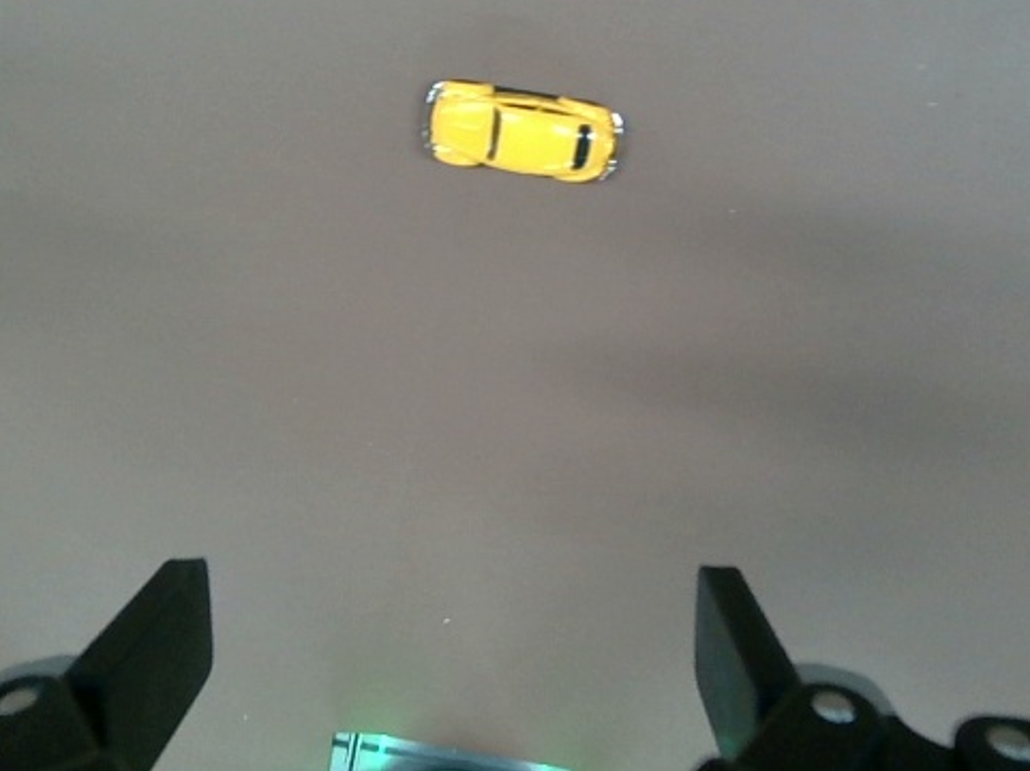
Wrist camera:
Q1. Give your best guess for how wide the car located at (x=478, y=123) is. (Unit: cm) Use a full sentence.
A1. The width across the car located at (x=478, y=123) works out to 4.6 centimetres.

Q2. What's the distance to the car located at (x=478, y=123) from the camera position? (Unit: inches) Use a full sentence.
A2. From where the picture was taken, the car located at (x=478, y=123) is about 18.2 inches away.

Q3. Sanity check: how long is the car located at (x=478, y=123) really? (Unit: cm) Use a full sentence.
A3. The length of the car located at (x=478, y=123) is about 11.3 centimetres.

